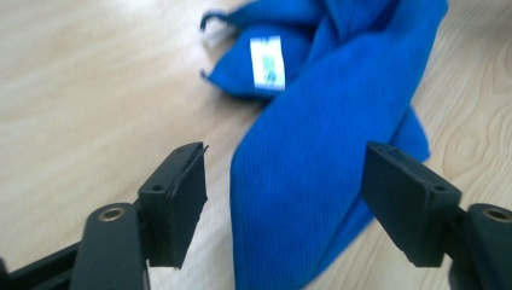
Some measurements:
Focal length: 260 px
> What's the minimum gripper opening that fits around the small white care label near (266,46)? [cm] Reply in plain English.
The width across the small white care label near (266,46) works out to 2.1 centimeters.
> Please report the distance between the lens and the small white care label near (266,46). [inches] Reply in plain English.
Looking through the camera, the small white care label near (266,46) is about 7.2 inches away.
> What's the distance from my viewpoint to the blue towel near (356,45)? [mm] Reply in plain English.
The blue towel near (356,45) appears at a camera distance of 178 millimeters.
